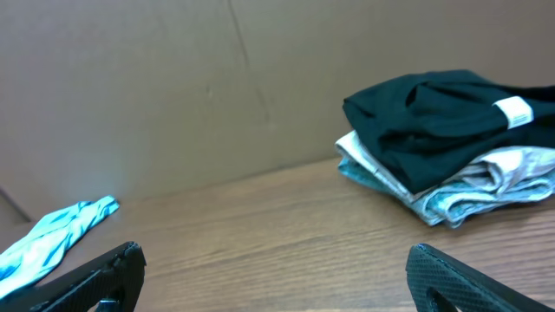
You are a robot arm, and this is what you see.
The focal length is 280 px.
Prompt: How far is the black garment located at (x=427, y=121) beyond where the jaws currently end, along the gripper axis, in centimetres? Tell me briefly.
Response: 24.6 cm forward.

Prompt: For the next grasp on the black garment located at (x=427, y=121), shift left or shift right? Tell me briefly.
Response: Right for the black garment located at (x=427, y=121).

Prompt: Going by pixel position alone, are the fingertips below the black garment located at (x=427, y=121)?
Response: Yes.

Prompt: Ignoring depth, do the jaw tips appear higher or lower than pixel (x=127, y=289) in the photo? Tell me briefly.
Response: In the photo, the jaw tips appear higher than pixel (x=127, y=289).

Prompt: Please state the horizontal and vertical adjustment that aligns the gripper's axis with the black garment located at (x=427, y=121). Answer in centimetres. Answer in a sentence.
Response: It's 17.7 cm right and 3.0 cm down.

